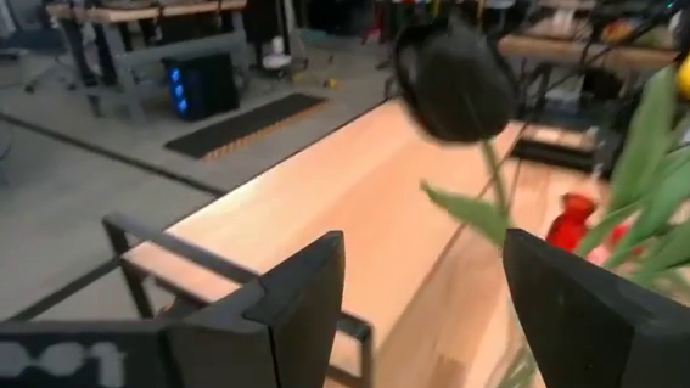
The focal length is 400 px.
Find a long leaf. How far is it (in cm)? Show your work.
Location: (648, 145)
Edges: (625, 205), (672, 68)
Apparent size = √((672 − 625)² + (205 − 68)²) = 145 px
True size ≈ 7.8 cm
Depth = focal length × true size / apparent size = 400 × 7.8 / 145 = 21.5 cm
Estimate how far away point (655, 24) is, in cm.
195.5
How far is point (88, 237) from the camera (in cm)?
176.0
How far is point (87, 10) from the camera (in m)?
2.576
